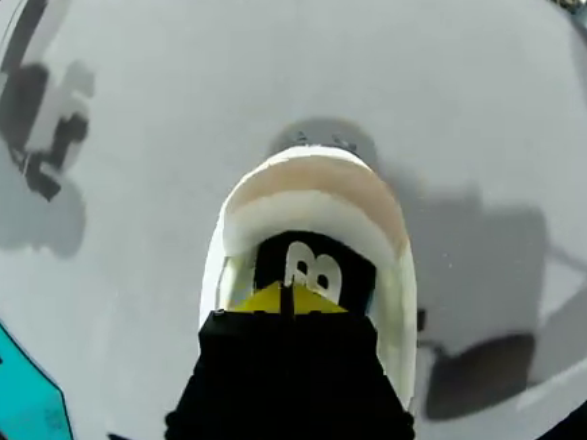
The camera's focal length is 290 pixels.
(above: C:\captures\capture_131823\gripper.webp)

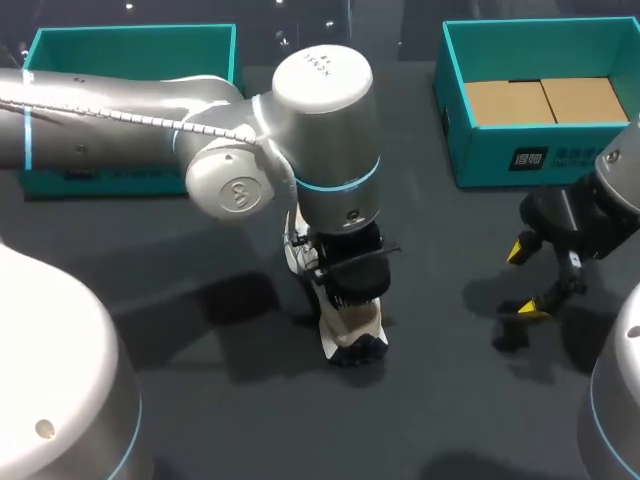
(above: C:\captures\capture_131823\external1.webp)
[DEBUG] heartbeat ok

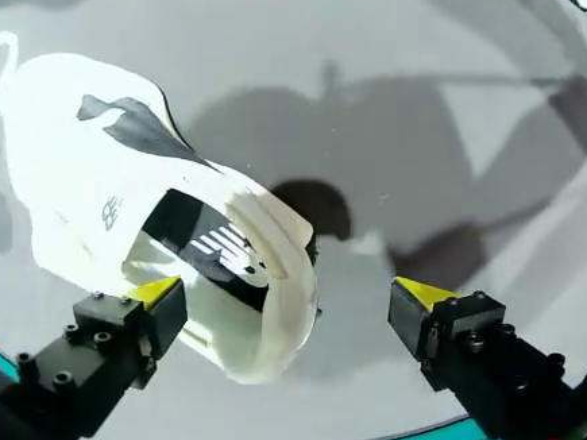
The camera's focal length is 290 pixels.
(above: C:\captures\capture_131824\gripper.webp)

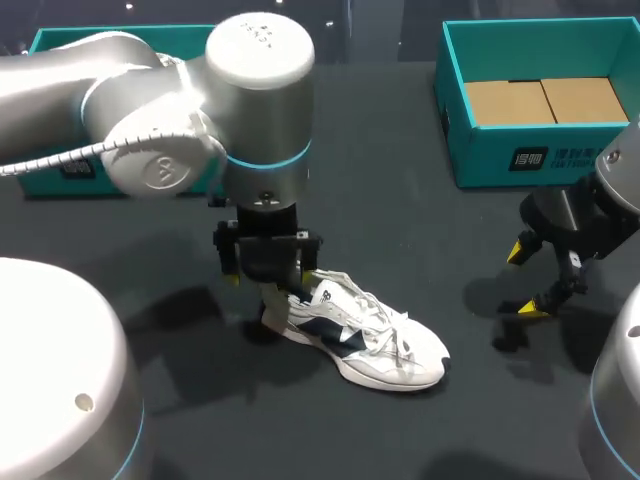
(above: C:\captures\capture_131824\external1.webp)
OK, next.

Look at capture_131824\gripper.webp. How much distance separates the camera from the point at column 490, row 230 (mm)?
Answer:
221 mm, roughly.
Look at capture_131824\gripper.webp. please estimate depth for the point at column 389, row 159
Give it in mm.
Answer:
About 205 mm from the camera.
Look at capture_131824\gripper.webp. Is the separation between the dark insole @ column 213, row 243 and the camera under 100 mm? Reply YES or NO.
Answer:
NO
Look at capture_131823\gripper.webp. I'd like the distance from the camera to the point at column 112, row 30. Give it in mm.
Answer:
Approximately 187 mm.
